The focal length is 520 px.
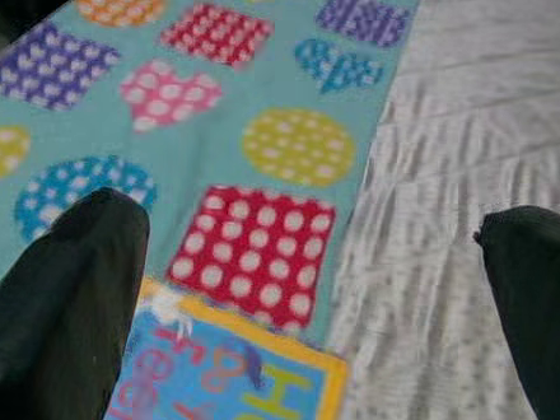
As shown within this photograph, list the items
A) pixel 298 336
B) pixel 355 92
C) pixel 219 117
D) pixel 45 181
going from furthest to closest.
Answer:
pixel 355 92, pixel 219 117, pixel 45 181, pixel 298 336

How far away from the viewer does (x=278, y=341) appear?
0.432 m

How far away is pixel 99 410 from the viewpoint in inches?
3.19

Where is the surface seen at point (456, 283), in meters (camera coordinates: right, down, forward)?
(0.172, 0.072, 0.510)

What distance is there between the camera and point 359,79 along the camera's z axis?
716mm

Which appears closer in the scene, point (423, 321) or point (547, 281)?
point (547, 281)

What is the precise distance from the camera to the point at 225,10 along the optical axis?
78.1 centimetres

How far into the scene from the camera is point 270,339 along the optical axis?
0.433 metres

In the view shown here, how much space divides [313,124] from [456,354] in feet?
1.026

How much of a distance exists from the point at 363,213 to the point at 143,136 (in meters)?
0.257

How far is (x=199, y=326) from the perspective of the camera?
426mm

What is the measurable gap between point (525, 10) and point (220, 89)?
25.30 inches

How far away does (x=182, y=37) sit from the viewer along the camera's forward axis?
2.352 ft

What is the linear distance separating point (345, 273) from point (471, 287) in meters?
0.126

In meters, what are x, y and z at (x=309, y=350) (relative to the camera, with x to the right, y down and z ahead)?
(0.025, 0.116, 0.432)

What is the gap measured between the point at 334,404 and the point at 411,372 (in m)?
0.079

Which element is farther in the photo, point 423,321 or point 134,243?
point 423,321

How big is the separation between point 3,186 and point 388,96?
1.578 ft

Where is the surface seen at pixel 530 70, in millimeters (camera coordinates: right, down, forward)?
(390, -217, 808)

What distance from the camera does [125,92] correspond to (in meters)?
0.625

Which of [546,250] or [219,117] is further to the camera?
[219,117]

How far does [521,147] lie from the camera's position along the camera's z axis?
2.207 feet

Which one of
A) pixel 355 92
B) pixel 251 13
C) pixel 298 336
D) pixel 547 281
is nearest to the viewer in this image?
pixel 547 281
